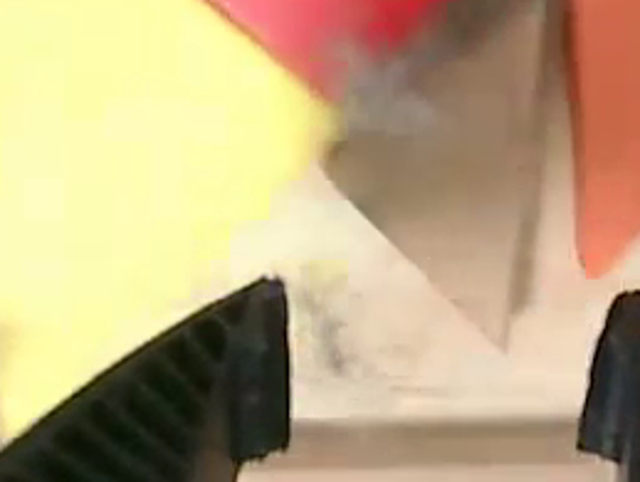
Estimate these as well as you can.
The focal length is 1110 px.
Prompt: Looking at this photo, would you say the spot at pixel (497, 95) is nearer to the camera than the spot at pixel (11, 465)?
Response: nope

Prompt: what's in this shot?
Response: A blurry close-up of yellow, pinkish-red and orange pointed shapes and a grey-brown triangular area, with two black gripper fingers at the bottom.

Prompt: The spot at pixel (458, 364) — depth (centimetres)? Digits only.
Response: 15.1

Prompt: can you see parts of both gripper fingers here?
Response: Yes, parts of both fingers are in view.

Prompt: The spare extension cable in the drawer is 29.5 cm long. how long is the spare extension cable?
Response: The spare extension cable is 29.5 cm long.

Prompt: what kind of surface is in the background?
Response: A pale beige surface.

